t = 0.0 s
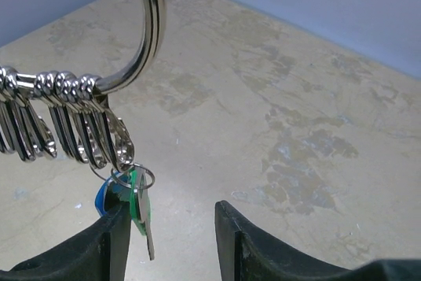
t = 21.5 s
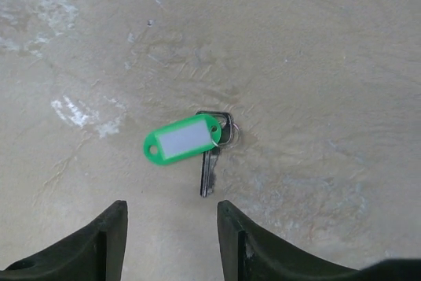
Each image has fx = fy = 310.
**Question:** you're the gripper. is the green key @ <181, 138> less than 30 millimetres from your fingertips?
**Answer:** no

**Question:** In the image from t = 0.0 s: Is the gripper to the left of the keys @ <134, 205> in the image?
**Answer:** no

